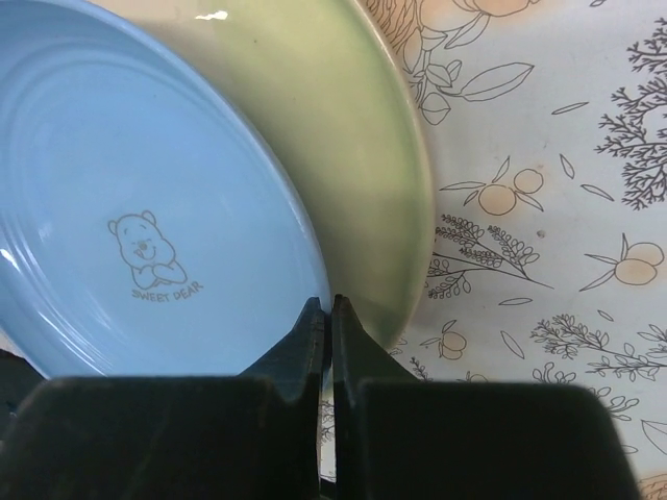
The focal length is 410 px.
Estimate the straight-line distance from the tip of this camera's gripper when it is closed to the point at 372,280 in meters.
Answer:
0.021

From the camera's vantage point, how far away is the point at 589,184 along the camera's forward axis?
12.2cm

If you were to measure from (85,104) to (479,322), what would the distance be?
0.172 meters

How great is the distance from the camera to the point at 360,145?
139 mm

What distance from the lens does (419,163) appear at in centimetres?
13.4

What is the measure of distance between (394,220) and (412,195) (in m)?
0.011

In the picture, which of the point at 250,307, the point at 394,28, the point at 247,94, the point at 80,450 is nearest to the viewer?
the point at 80,450

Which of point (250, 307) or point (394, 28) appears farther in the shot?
point (250, 307)

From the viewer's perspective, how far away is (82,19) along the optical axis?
0.428 ft

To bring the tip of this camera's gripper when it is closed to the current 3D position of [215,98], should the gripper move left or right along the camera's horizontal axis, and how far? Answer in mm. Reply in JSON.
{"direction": "left", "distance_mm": 36}

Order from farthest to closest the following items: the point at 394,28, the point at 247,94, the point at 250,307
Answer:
the point at 250,307, the point at 247,94, the point at 394,28

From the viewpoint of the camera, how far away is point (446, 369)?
0.555 ft

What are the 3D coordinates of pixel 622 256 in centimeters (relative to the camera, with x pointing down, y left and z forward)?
(0.1, -9.0, 12.7)

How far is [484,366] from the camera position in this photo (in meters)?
0.162

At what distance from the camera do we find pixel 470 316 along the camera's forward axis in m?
0.155

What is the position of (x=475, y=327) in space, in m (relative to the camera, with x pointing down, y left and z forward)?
(0.028, -0.054, 0.156)

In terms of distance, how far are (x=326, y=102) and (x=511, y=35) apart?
0.193 ft

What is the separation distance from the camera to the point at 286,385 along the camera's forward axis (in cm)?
7.2

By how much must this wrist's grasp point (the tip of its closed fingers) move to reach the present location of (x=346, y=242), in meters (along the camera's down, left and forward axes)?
(-0.024, -0.006, 0.006)

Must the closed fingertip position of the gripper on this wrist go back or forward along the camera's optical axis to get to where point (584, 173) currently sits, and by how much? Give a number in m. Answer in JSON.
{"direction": "back", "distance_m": 0.027}

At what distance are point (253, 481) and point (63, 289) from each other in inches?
9.01

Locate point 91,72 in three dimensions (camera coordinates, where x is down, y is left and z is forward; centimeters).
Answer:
(-6.5, 8.7, 14.5)

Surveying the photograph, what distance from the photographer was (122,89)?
0.145m

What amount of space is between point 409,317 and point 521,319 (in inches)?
1.60

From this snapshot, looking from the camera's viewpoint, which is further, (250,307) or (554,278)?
(250,307)

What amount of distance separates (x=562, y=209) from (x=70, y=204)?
0.203 m
